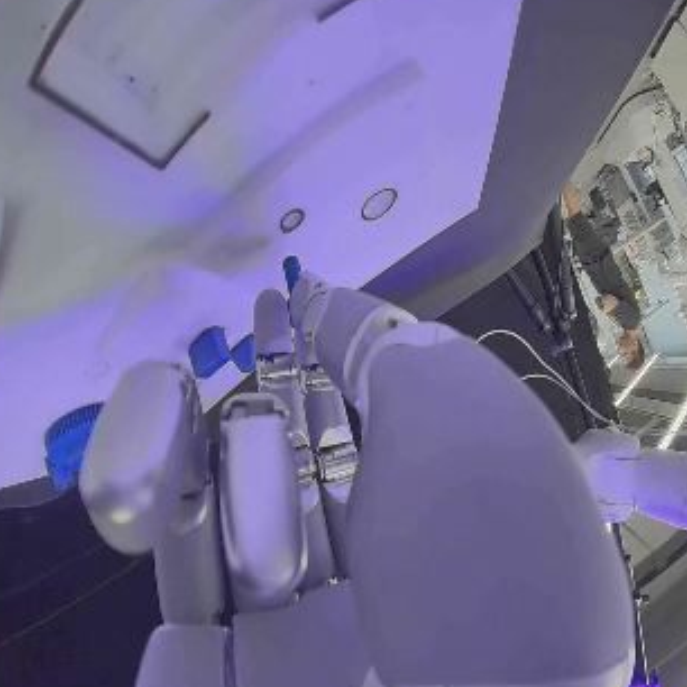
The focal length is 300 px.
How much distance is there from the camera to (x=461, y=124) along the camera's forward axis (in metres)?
0.14

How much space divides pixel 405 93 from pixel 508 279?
61.4 cm

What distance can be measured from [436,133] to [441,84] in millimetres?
28

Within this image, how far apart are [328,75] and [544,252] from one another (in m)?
0.69

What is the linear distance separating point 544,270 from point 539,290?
0.136ft

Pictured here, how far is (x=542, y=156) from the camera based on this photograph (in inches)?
8.25

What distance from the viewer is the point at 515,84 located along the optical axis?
4.94 inches

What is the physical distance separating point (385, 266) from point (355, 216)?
0.309 feet

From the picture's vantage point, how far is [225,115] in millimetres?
84

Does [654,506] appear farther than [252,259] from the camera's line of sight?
Yes

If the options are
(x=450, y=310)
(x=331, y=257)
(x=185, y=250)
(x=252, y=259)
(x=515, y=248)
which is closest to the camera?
(x=185, y=250)

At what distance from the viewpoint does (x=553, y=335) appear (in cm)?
57.8

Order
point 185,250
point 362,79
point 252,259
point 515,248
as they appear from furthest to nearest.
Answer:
point 515,248 → point 252,259 → point 185,250 → point 362,79

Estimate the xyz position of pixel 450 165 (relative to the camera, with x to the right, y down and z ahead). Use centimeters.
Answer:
(6.2, -8.9, 16.8)

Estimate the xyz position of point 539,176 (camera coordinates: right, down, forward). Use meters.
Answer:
(0.187, -0.140, 0.245)

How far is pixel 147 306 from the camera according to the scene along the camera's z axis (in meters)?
0.13

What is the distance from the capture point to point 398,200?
6.88 inches

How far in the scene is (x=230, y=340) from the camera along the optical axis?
7.86 inches

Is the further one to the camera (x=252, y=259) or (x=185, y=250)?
(x=252, y=259)

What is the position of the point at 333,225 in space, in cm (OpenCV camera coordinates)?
(-0.6, -5.1, 16.2)

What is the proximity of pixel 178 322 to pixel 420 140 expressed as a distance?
0.14m

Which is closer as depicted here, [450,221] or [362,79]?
[362,79]

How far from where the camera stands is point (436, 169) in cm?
16.6
